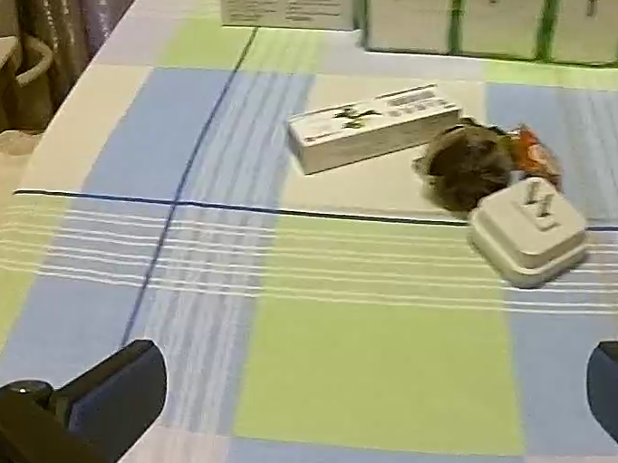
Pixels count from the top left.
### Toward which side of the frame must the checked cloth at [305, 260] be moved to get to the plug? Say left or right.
right

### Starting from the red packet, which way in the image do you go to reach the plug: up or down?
down

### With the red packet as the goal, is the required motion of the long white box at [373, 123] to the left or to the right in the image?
right

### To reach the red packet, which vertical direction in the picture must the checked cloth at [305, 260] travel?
up

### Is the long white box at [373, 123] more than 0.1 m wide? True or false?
false

